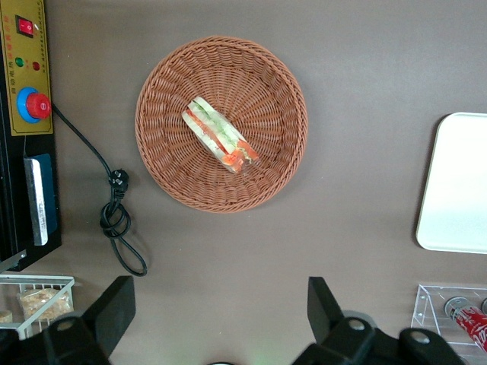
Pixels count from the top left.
> How far off is the basket located at (x=244, y=81) from the hand's fingertips?
A: 72 centimetres B: 43 centimetres
B
